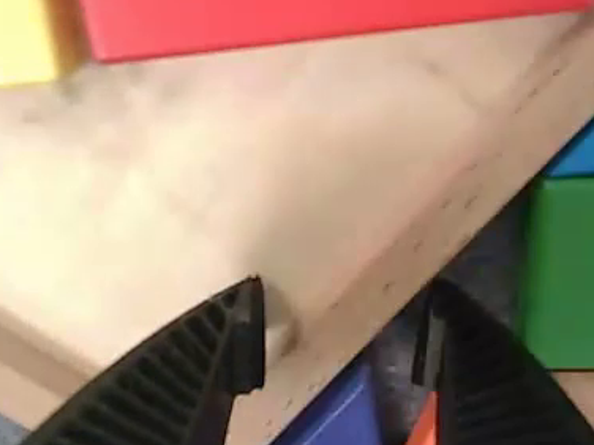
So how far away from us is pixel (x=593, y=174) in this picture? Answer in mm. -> Its depth is about 109 mm.
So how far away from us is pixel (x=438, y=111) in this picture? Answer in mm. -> Its depth is about 109 mm.
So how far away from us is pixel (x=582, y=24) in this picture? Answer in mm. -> Its depth is about 100 mm.
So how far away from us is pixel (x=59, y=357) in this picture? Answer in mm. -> Its depth is about 131 mm.
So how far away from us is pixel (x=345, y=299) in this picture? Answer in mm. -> Its depth is about 122 mm.
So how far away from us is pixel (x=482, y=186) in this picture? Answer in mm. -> Its depth is about 109 mm.
